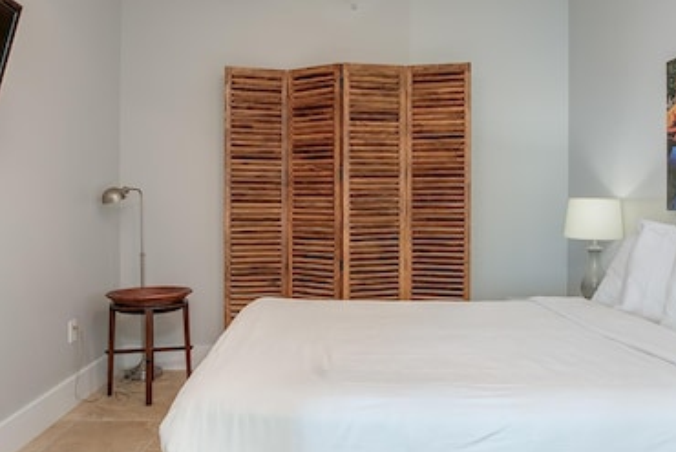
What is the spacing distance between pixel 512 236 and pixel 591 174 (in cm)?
69

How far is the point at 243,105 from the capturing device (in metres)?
3.62

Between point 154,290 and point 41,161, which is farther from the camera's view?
point 154,290

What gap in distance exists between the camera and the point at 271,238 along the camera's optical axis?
3.71 meters

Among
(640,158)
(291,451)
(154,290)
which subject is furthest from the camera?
(154,290)

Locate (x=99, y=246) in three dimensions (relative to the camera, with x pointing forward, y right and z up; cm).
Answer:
(363, -155, -13)

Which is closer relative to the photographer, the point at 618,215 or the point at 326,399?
the point at 326,399

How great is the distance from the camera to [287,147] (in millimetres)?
3695

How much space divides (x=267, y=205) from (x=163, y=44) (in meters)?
1.40

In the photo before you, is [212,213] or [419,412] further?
[212,213]

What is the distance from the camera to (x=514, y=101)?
3862 mm

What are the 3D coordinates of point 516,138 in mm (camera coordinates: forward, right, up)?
(3873, 1282, 634)

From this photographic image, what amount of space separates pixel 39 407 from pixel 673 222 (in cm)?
333

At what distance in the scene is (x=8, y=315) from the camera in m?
2.67

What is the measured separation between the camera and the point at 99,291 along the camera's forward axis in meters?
3.61

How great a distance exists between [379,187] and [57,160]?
1.89 m

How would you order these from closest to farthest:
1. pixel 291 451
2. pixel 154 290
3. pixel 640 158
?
pixel 291 451, pixel 640 158, pixel 154 290

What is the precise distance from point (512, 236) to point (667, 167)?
1390mm

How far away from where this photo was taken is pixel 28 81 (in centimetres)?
276

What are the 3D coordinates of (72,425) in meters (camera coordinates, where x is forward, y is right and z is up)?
(3.01, -1.42, -1.06)

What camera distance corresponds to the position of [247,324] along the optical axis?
7.11 ft

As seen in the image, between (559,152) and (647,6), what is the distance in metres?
1.24

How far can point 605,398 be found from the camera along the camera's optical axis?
4.61ft
